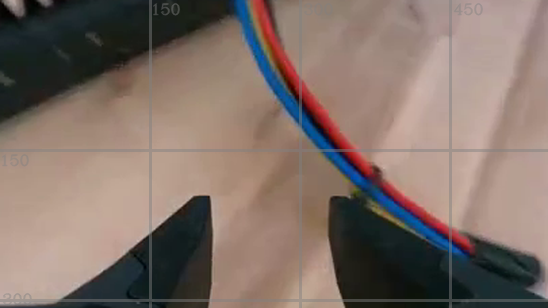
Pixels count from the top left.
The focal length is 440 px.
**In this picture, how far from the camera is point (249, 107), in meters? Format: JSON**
{"estimate_m": 0.23}

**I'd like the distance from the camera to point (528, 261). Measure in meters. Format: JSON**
{"estimate_m": 0.21}

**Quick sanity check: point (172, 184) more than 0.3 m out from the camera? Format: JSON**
{"estimate": false}

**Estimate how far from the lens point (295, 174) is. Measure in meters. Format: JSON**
{"estimate_m": 0.21}

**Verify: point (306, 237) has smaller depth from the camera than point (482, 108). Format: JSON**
{"estimate": true}

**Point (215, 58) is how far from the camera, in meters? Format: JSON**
{"estimate_m": 0.24}

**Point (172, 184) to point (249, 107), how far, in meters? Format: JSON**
{"estimate_m": 0.06}

